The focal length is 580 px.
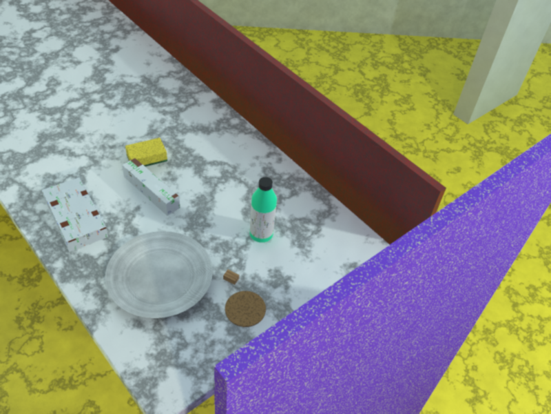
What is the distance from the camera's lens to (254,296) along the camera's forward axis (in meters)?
1.263

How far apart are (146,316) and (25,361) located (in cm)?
114.3

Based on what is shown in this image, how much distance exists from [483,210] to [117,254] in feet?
2.727

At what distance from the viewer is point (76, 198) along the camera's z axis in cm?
137.0

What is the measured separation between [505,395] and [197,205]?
1425mm

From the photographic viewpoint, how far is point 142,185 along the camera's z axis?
1.419 meters

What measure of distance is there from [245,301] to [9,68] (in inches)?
42.31

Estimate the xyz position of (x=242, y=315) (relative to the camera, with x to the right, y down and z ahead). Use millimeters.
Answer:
(-70, 229, 1229)

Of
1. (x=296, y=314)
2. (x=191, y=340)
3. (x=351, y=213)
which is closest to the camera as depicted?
(x=296, y=314)

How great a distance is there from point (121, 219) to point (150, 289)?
0.220 m

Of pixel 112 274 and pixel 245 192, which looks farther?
pixel 245 192

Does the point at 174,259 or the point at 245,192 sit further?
the point at 245,192

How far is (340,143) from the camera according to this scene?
4.743 feet

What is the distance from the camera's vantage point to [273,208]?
1.294 m

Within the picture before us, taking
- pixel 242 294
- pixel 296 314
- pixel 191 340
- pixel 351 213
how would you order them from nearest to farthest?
1. pixel 296 314
2. pixel 191 340
3. pixel 242 294
4. pixel 351 213

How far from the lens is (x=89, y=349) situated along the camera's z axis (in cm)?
213.6

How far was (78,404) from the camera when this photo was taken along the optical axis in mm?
1997

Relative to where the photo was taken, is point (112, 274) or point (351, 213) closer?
point (112, 274)

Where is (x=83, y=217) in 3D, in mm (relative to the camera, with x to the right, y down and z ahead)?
(-438, 24, 1333)

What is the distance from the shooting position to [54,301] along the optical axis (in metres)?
2.259

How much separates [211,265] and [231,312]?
12.0 centimetres

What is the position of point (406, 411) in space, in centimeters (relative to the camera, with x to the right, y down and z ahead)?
(32.7, 50.8, 145.2)

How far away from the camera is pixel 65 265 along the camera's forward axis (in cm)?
128.6
